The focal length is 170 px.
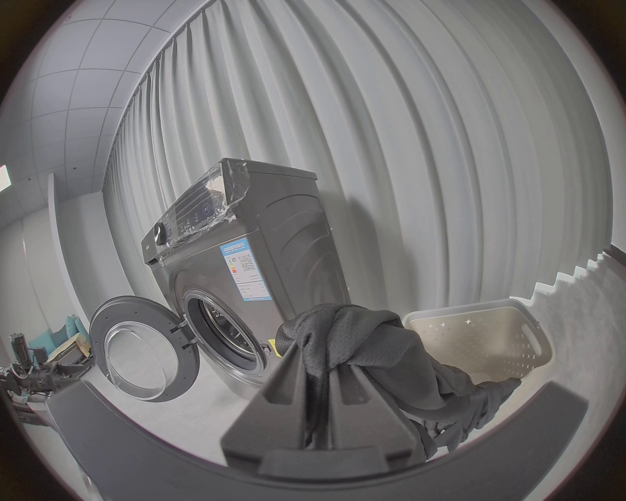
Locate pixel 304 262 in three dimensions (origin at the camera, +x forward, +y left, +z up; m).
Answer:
(0.378, 0.021, -0.026)

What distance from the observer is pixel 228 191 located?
0.227 m

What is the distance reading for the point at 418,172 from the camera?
56.1cm

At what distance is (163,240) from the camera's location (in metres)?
0.334

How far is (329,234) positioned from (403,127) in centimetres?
52.2

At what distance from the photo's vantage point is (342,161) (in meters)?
0.667

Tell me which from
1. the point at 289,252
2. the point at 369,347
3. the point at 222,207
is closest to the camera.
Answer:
the point at 369,347

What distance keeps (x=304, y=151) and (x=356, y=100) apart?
326 mm

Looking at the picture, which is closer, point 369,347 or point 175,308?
point 369,347

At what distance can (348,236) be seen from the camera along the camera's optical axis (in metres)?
0.759

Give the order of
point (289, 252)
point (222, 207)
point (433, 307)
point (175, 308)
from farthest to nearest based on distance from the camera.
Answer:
point (433, 307)
point (175, 308)
point (289, 252)
point (222, 207)

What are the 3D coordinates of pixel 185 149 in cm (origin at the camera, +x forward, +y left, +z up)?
(86.6, 86.6, 68.5)

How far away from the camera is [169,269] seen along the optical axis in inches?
15.64

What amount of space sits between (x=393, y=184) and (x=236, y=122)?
900mm

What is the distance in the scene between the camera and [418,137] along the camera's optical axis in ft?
1.645

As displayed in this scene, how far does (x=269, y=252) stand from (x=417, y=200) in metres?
0.634

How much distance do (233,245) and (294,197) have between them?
204 millimetres

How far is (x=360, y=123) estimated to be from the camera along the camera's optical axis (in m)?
0.581

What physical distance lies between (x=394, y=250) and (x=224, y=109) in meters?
1.181

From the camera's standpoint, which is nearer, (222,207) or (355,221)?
(222,207)

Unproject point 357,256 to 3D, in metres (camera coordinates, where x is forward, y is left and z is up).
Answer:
(0.788, -0.208, -0.028)

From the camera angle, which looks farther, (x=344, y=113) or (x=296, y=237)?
(x=344, y=113)

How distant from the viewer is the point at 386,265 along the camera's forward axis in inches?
27.77
